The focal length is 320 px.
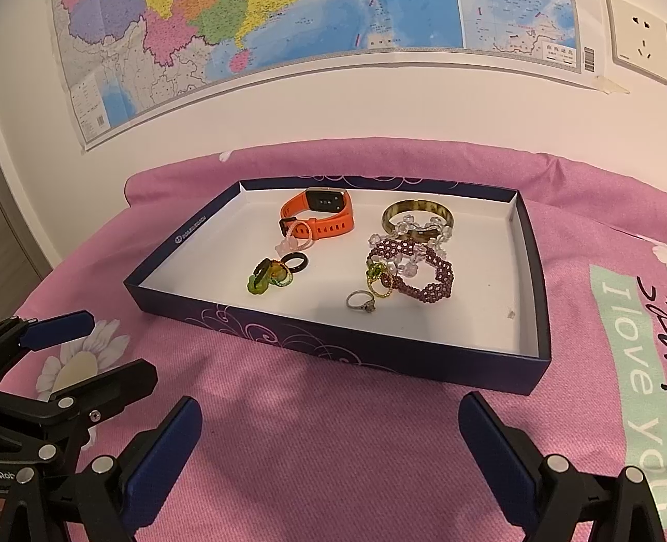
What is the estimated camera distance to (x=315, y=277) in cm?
23.5

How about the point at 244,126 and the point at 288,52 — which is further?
the point at 244,126

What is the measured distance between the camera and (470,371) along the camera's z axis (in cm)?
13.9

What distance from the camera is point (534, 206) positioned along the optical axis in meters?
0.273

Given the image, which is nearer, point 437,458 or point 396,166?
point 437,458

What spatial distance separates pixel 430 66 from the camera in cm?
29.1

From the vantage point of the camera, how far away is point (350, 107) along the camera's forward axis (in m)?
0.355

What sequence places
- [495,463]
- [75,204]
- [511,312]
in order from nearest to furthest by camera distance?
[495,463], [511,312], [75,204]

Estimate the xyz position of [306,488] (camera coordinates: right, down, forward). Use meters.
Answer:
(-0.012, 0.096, 0.117)

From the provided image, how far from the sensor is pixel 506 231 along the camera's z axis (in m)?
0.249

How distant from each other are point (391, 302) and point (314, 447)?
0.105 meters

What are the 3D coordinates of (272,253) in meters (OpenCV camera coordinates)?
(-0.051, -0.015, 0.266)

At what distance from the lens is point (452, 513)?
0.097 metres

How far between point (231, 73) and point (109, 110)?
326 mm

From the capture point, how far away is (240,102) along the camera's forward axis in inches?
15.53

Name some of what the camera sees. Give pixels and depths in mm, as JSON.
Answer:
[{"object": "jewelry", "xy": [410, 263], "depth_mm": 223}, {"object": "tray", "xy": [343, 338], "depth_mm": 159}]

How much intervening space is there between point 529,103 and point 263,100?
33.1cm

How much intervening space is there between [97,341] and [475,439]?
285 mm
